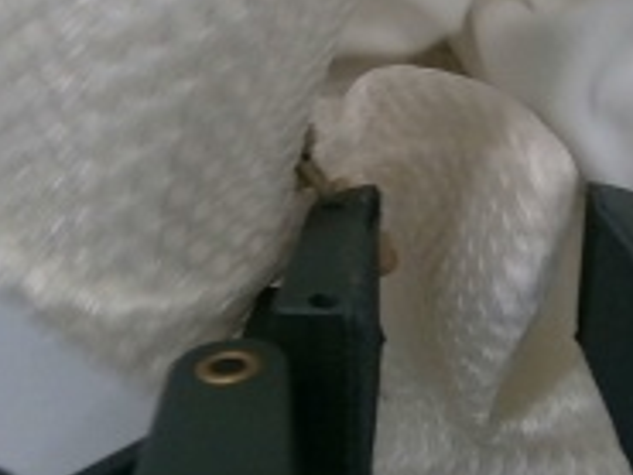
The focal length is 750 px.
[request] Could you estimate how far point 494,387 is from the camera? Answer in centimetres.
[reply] 9.4 centimetres
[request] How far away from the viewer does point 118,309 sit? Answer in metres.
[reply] 0.081 metres
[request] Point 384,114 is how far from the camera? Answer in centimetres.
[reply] 10.2 centimetres
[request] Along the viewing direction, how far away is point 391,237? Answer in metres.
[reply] 0.102 metres
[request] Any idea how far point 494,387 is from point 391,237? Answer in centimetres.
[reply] 2.4 centimetres
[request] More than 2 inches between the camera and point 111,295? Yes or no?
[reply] yes
